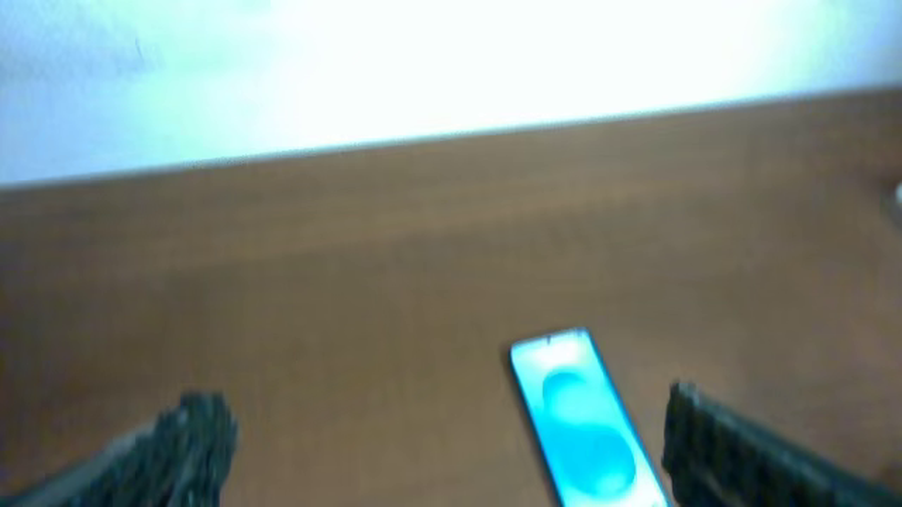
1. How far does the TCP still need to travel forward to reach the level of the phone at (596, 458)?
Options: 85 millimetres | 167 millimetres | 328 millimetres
167 millimetres
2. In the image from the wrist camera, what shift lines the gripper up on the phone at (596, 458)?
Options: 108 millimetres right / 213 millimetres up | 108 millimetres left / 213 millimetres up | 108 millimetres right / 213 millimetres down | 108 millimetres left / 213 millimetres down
108 millimetres right / 213 millimetres down
